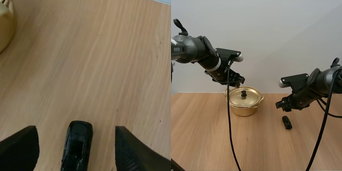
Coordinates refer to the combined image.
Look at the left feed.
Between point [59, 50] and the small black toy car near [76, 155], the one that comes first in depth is the small black toy car near [76, 155].
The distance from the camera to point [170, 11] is 26 cm.
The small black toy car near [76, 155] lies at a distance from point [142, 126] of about 8 cm.
